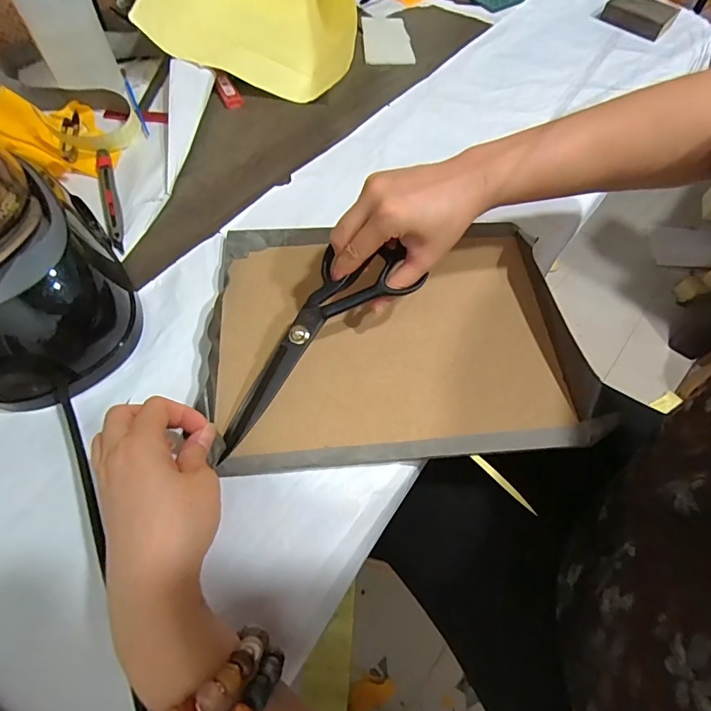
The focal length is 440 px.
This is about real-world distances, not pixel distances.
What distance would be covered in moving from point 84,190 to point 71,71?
0.154 m

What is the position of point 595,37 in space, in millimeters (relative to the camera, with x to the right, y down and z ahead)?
(381, -505, 695)

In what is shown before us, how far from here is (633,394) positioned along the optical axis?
3.963 ft

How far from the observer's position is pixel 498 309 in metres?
0.424

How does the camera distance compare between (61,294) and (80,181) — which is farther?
(80,181)

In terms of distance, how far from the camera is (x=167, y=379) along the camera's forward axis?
0.379 meters

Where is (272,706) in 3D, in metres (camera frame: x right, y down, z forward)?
(-0.042, 0.179, 0.223)

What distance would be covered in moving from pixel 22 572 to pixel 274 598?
181 mm

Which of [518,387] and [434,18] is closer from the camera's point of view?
[518,387]

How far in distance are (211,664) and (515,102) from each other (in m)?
0.699

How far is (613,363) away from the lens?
1243 mm

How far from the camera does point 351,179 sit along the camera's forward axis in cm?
51.1

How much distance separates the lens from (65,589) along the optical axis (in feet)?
1.015

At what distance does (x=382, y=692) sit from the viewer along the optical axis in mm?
860

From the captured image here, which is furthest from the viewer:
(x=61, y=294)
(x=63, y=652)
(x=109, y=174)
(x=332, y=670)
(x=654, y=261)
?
(x=654, y=261)

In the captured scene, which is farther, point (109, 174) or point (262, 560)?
point (109, 174)

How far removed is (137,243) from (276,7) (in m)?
0.450

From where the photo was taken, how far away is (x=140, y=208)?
48.0cm

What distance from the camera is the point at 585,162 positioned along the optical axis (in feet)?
1.126

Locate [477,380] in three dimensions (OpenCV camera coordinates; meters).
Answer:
(0.107, 0.022, 0.382)

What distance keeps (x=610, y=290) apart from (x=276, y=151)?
1.209m

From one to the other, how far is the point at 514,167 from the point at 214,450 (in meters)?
0.320

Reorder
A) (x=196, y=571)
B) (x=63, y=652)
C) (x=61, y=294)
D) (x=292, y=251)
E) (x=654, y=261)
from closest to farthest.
(x=196, y=571), (x=63, y=652), (x=61, y=294), (x=292, y=251), (x=654, y=261)
